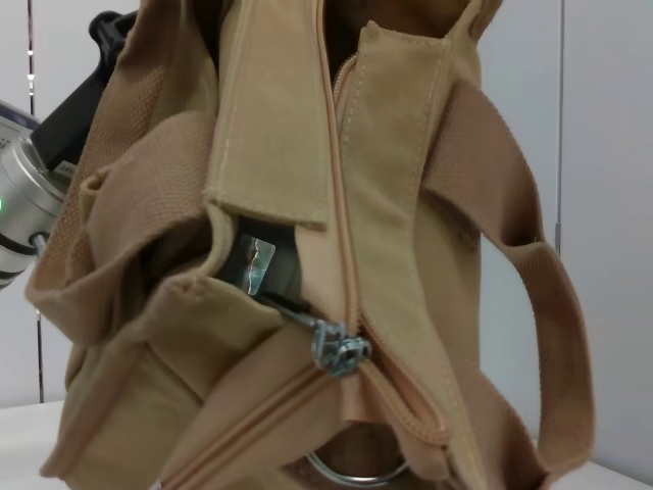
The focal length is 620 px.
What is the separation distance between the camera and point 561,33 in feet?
2.025

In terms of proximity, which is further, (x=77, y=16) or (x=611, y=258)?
(x=77, y=16)

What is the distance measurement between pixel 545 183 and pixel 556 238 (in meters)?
0.057

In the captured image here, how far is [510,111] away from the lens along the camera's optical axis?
0.662 m

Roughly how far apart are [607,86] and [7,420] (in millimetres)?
706

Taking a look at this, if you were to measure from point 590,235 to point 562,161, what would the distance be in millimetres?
78

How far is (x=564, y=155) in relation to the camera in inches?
24.23

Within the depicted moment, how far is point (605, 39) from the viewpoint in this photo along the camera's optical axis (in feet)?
1.929

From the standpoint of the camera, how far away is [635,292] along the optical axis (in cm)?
57.3

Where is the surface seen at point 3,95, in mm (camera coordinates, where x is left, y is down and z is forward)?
(365, -167, 689)

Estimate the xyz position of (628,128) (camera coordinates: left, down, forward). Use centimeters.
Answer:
(-27.2, -10.9, 57.6)

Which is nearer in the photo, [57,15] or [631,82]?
[631,82]

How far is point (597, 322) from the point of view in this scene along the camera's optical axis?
595 millimetres

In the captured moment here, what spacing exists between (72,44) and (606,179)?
1.982 feet

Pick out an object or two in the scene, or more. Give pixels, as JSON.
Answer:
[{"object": "webbing handle", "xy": [551, 307]}, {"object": "bag", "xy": [388, 204]}, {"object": "zipper slider", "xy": [339, 350]}]

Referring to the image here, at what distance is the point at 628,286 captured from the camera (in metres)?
0.577

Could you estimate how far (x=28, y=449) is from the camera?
60.8 cm
